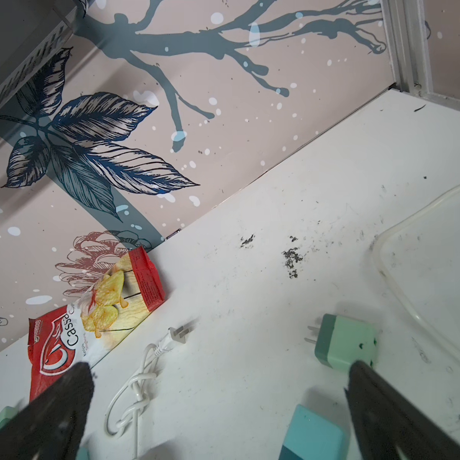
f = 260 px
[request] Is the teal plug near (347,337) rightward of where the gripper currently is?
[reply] yes
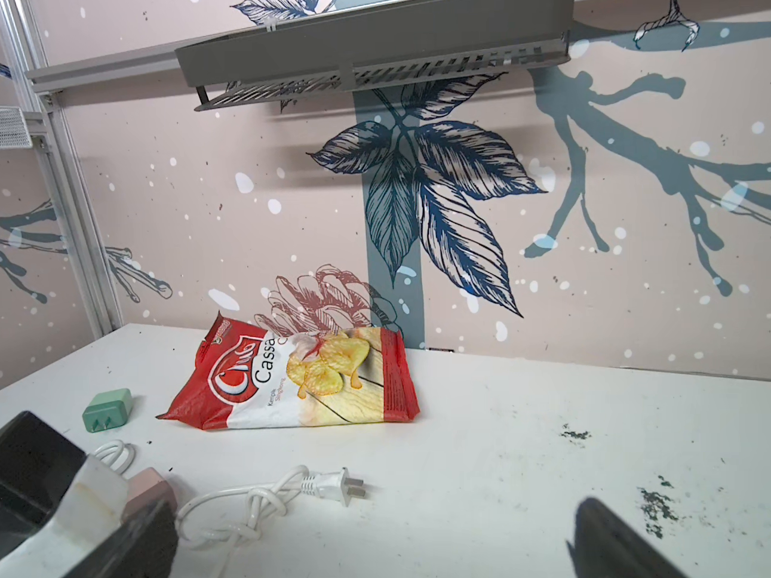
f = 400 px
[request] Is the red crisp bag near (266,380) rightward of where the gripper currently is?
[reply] no
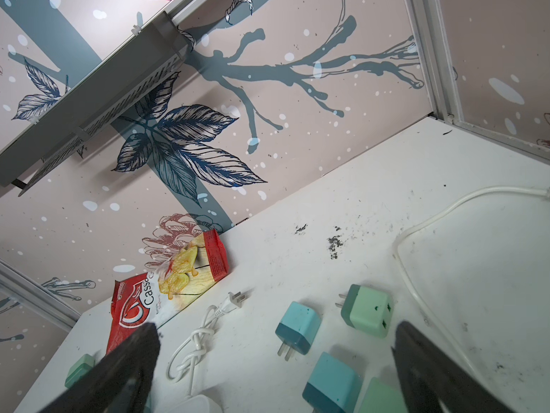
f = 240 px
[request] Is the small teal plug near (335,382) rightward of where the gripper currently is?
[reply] yes
